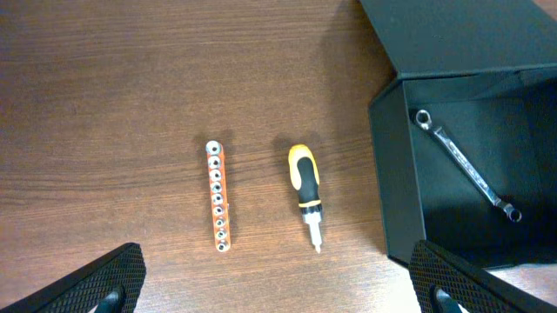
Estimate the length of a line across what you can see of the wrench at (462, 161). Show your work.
Real size ≈ 16.9 cm
Opposite edges: (416, 113), (519, 220)
Apparent size = √((519 - 416)² + (220 - 113)²) = 149 px
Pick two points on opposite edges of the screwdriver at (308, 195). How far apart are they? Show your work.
Real size ≈ 12.4 cm
Opposite edges: (298, 144), (319, 252)
Apparent size = √((319 - 298)² + (252 - 144)²) = 110 px
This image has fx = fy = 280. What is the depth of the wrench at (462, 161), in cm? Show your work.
Depth = focal length · real size / apparent size = 280 · 16.9 / 149 = 31.8 cm
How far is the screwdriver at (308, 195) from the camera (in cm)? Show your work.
Depth = focal length · real size / apparent size = 280 · 12.4 / 110 = 31.6 cm
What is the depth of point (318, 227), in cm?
32.0
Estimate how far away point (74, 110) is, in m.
0.33
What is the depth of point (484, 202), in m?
0.33
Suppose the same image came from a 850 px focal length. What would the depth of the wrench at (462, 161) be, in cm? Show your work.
Depth = focal length · real size / apparent size = 850 · 16.9 / 149 = 96.4 cm
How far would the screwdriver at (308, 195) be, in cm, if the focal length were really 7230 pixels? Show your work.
Depth = focal length · real size / apparent size = 7230 · 12.4 / 110 = 815.0 cm
